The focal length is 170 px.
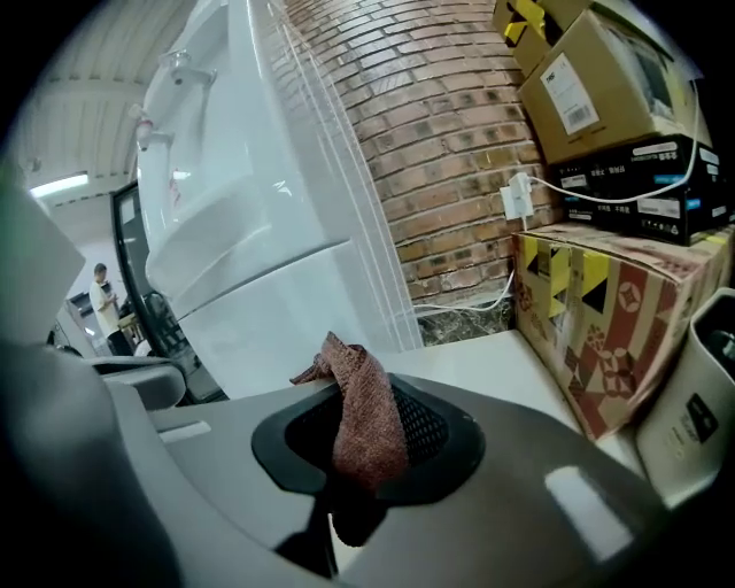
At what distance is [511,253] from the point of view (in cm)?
40.2

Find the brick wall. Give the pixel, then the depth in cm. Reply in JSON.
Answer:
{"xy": [448, 151], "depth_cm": 35.2}

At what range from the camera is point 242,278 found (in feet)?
0.332

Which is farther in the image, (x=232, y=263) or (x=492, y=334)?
(x=492, y=334)

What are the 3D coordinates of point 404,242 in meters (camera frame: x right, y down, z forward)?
(0.096, -0.132, 0.473)

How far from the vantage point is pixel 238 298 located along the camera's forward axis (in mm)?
110

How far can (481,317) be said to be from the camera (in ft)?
1.542

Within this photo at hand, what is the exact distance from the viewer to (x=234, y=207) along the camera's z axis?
8.2 centimetres

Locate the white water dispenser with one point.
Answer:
[270, 265]

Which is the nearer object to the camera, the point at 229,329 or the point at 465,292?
the point at 229,329

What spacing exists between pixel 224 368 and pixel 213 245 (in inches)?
6.27

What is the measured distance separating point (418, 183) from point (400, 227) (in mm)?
130

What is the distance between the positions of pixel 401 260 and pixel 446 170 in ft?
0.894

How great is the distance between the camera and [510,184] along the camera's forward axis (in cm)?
33.1

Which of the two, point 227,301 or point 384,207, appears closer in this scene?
point 227,301

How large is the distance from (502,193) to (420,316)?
0.419 m

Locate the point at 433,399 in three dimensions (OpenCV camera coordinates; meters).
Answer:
(0.027, 0.047, 0.065)

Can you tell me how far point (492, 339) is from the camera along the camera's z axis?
459 mm

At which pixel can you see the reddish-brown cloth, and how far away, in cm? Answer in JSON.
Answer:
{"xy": [365, 419], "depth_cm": 6.4}

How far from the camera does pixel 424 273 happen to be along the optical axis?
1.610 feet
